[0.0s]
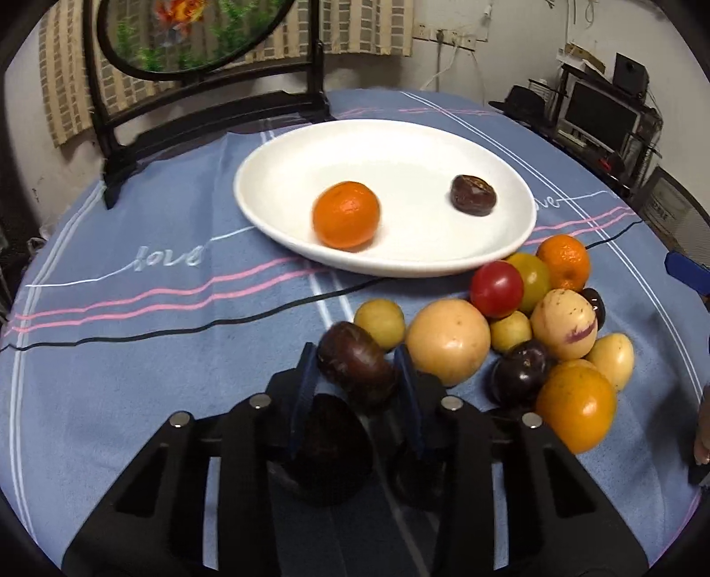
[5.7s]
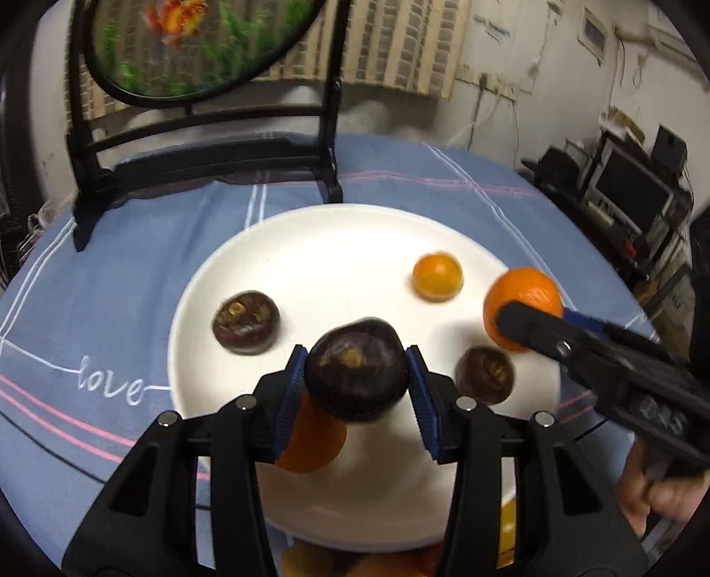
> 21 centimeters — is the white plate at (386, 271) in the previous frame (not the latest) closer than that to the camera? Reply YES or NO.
YES
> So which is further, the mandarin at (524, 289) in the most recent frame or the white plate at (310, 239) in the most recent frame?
the white plate
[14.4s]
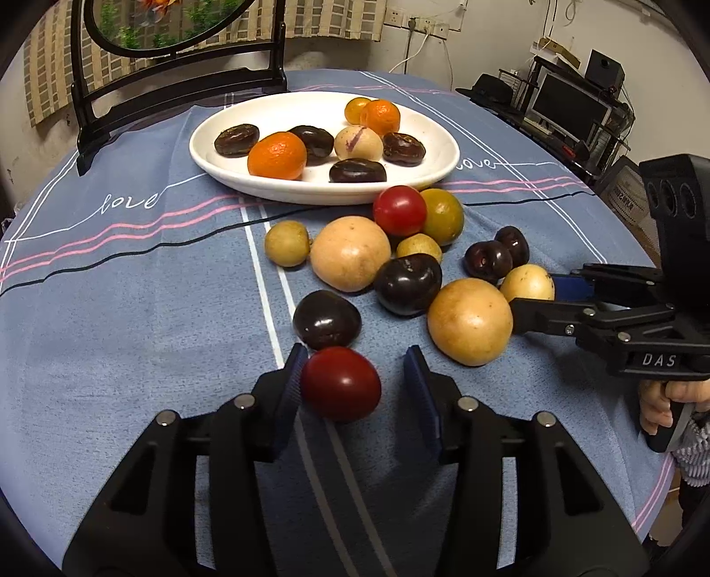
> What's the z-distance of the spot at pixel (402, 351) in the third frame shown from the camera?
13.2 centimeters
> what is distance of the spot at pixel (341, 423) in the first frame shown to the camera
9.5 centimeters
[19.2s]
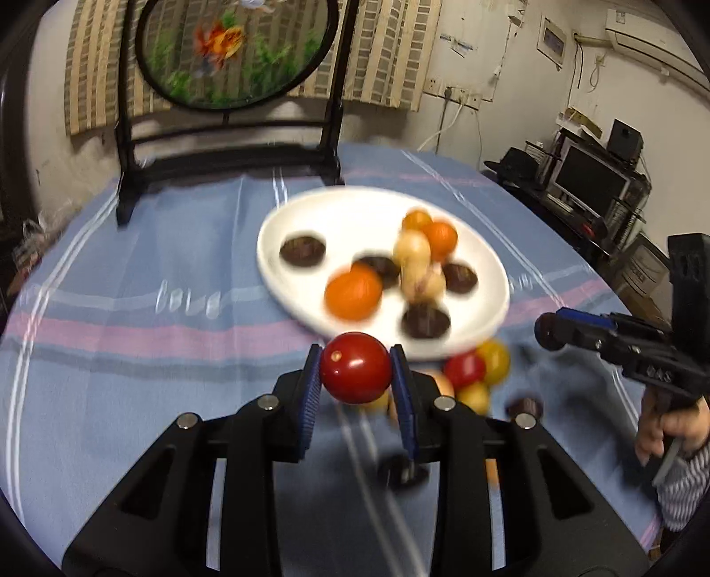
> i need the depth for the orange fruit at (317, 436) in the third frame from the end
10.2 centimeters
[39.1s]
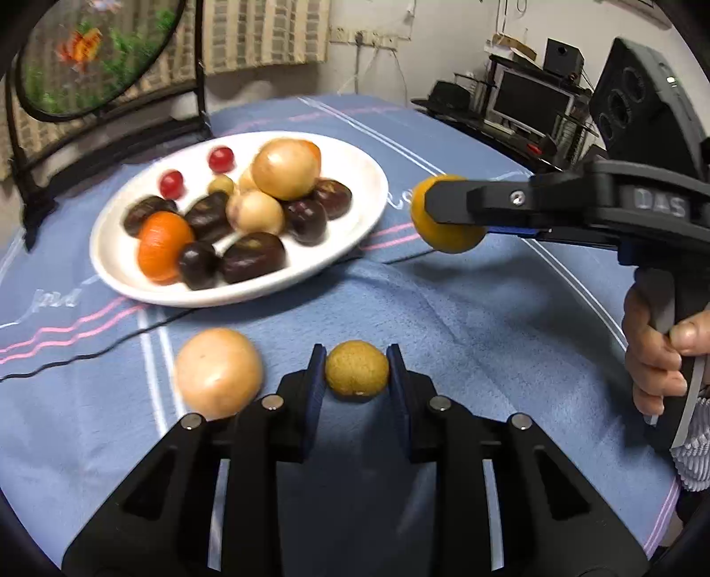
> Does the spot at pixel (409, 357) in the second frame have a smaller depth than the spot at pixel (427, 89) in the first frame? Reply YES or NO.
YES
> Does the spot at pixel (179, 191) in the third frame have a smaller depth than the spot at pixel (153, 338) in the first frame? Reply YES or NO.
NO
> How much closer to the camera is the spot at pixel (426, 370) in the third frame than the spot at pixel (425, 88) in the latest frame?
102.0 centimeters
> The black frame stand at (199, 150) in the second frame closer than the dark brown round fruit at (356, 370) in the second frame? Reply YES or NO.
NO
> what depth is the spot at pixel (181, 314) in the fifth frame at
14.3 centimeters
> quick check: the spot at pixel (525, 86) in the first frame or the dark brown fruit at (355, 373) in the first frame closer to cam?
the dark brown fruit at (355, 373) in the first frame
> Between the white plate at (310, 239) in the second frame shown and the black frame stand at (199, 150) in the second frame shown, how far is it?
19.9 centimeters
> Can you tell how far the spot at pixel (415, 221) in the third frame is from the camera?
15.0 centimeters
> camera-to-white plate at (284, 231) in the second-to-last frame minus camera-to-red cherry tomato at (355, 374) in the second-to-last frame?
17.5 centimeters
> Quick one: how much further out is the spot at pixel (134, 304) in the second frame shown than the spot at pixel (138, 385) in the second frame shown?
4.1 centimeters
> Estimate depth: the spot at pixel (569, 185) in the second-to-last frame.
110.7 centimeters
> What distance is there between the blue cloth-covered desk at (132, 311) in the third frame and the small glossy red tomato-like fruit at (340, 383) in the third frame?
12.6 centimeters
